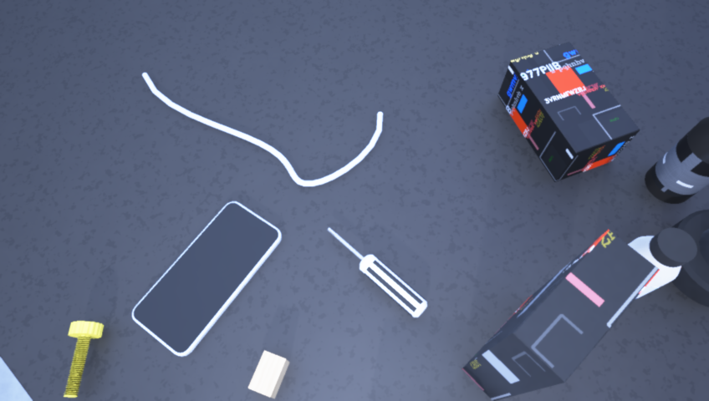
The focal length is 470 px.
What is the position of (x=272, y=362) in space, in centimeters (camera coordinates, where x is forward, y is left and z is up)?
(43.4, 7.7, -15.1)

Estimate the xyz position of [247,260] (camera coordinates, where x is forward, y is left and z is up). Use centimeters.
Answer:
(49.4, 11.3, -6.3)

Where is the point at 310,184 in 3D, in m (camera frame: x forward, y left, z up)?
(0.536, 0.051, 0.019)

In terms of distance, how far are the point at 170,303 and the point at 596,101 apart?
0.50 meters

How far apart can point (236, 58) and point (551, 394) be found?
546 mm

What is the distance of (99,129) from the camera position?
0.59m

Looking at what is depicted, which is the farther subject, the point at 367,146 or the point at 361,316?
the point at 367,146

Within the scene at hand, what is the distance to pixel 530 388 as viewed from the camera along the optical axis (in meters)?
0.33

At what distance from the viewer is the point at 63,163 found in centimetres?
56.6

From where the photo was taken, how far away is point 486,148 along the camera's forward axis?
0.56 metres

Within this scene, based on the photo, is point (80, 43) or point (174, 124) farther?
point (80, 43)

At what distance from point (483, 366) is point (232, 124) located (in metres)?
0.40

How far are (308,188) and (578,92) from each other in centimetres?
31.7

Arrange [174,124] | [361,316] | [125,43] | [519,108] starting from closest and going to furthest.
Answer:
1. [361,316]
2. [519,108]
3. [174,124]
4. [125,43]

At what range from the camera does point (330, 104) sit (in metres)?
0.59

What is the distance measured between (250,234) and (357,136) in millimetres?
176

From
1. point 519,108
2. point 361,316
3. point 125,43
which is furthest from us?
point 125,43

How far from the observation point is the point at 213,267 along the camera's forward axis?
492 mm

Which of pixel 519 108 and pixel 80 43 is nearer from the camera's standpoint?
pixel 519 108

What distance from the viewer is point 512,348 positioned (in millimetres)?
304

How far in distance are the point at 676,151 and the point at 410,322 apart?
1.058 feet

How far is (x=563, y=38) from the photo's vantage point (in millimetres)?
632

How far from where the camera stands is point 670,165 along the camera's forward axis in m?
0.49
